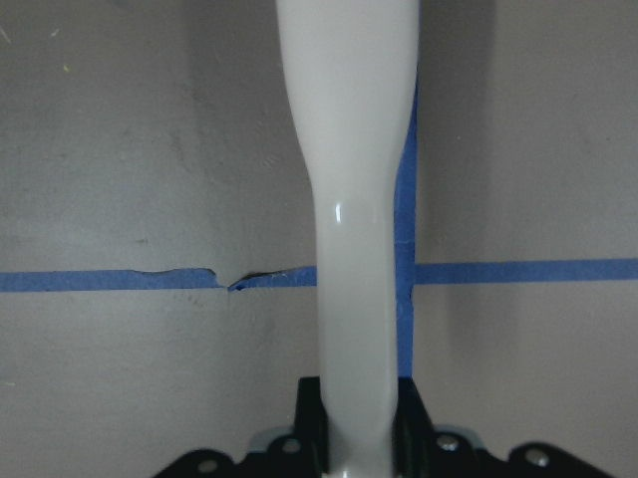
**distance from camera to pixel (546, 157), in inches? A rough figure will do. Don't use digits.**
seven inches

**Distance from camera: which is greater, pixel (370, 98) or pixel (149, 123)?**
pixel (149, 123)

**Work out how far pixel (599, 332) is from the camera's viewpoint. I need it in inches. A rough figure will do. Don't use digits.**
eight inches

